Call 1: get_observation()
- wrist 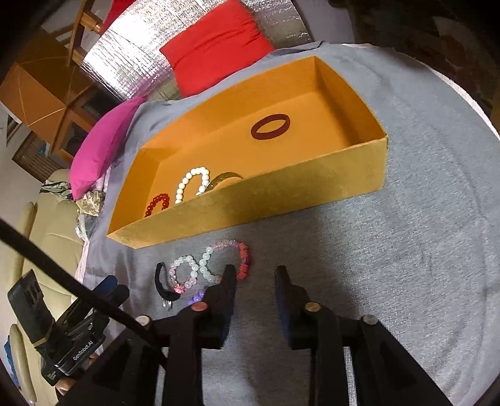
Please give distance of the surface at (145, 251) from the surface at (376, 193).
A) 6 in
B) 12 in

B

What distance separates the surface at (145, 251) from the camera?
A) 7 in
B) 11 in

B

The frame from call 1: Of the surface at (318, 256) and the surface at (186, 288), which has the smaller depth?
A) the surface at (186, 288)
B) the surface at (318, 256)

B

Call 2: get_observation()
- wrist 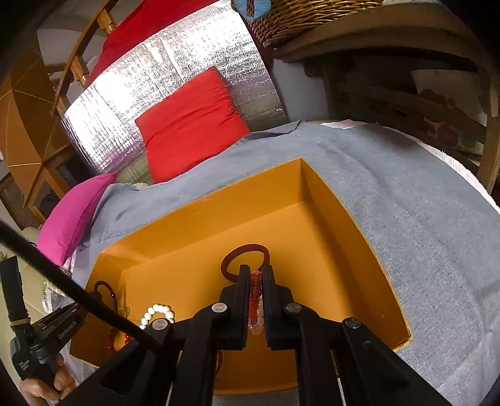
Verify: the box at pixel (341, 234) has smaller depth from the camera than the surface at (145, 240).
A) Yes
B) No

A

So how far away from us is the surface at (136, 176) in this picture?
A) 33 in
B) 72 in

A

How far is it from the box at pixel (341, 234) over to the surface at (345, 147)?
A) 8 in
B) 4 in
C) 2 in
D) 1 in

A

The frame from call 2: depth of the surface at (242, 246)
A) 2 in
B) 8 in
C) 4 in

B

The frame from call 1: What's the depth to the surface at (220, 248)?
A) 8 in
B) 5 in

A

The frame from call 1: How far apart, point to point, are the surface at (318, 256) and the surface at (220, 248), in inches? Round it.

4 in

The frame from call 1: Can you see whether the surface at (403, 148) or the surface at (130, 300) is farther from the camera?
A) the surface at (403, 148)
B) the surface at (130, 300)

B

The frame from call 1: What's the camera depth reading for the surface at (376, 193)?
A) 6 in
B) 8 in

A

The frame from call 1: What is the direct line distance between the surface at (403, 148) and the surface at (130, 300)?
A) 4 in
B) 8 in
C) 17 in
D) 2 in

C

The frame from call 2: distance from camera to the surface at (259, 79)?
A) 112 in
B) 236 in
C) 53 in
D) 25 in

D

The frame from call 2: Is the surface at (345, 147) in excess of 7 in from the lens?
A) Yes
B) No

A

